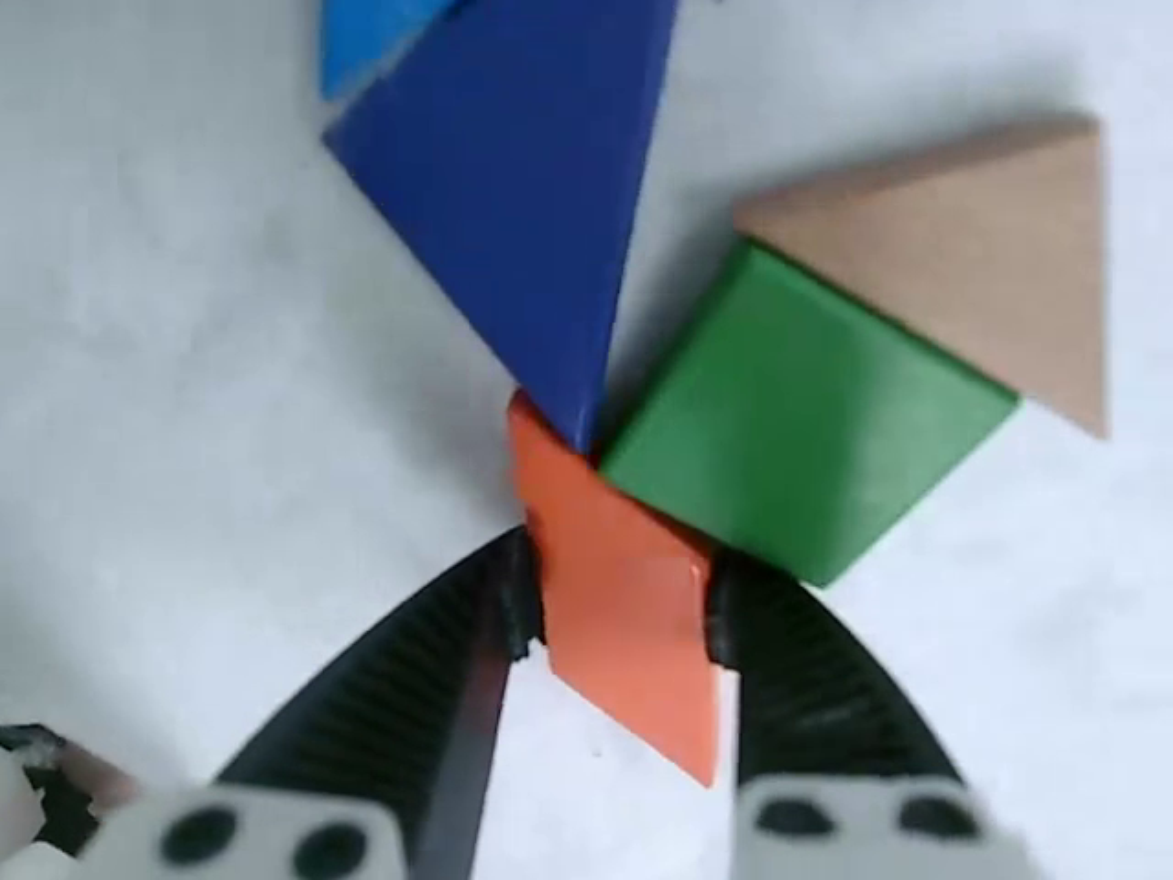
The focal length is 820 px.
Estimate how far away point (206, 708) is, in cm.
16.6
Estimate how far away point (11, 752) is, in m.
0.175
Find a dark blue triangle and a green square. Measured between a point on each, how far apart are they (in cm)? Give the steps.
Dark blue triangle: pixel (499, 147), depth ≈ 8.7 cm
Green square: pixel (800, 420), depth ≈ 9.9 cm
Gap across the image ≈ 4.5 cm
Depth gap = 9.9 - 8.7 = 1.2 cm
Straight-line distance = sqrt(gap across the image^2 + depth gap^2) = sqrt(4.5^2 + 1.2^2) = 4.7 cm
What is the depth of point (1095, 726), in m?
0.123
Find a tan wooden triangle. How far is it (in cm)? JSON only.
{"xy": [972, 239], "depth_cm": 8.4}
